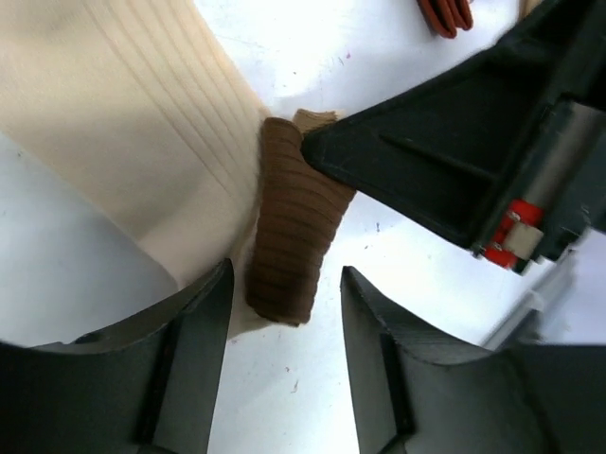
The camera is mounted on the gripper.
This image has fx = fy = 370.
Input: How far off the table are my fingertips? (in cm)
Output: The tips are 3.1 centimeters up.
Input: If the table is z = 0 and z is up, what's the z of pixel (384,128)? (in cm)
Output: It's 5.4 centimeters up.
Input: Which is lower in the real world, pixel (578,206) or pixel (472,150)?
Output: It's pixel (472,150).
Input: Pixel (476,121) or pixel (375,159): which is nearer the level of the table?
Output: It's pixel (375,159).
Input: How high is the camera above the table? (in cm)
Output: The camera is at 14.2 centimeters.
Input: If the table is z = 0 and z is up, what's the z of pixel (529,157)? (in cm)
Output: Its height is 10.6 centimeters.
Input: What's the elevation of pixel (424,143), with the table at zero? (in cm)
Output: Its height is 6.9 centimeters.
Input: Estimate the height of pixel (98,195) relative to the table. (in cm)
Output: Its height is 0.0 centimeters.
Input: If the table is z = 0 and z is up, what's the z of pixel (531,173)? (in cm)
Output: It's 10.7 centimeters up.
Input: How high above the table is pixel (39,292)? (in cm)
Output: It's 0.0 centimeters up.
